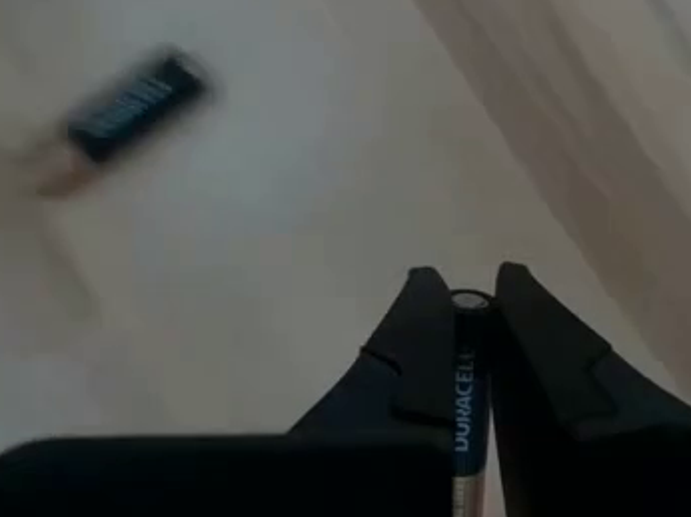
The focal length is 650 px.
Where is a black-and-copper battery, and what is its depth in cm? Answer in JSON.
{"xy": [158, 90], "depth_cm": 15.1}
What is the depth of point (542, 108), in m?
0.16
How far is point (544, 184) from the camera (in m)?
0.16
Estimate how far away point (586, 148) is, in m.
0.16
